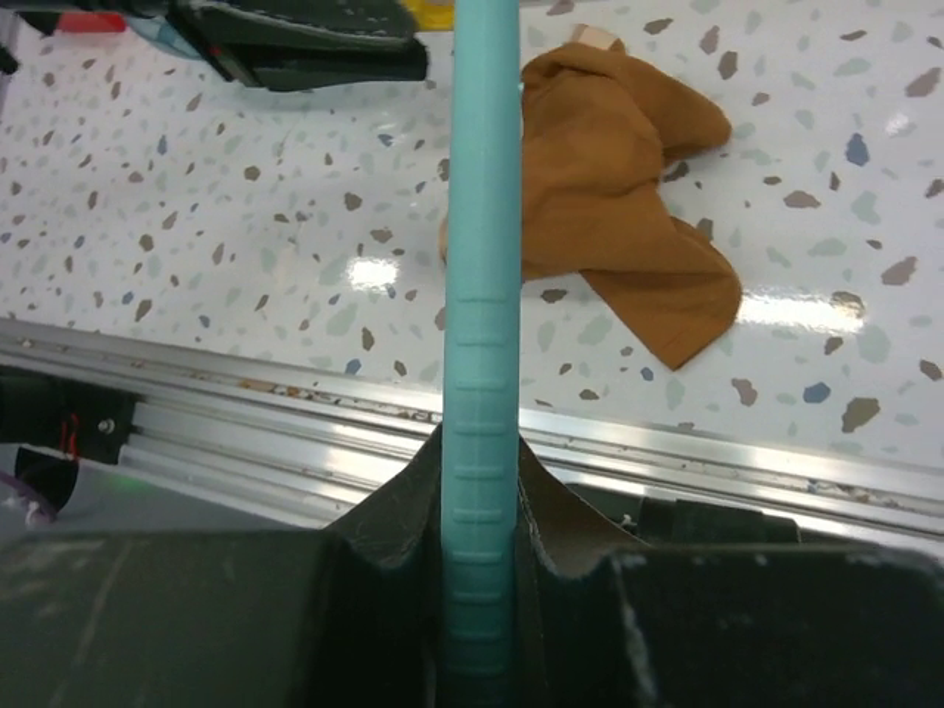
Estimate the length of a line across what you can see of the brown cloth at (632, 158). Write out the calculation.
Actual size ~ 16.8 cm
Edge pixels: (632, 58), (632, 329)
Apparent size = 329 - 58 = 271 px
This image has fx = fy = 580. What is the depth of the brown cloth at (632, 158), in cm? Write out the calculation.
Depth = focal length * actual size / apparent size = 580 * 16.8 / 271 = 36.0 cm
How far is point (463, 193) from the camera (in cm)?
8.2
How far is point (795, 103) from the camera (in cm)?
37.9
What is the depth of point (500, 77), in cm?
8.4
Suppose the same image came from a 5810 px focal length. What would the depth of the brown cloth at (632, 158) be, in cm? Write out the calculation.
Depth = focal length * actual size / apparent size = 5810 * 16.8 / 271 = 360.2 cm
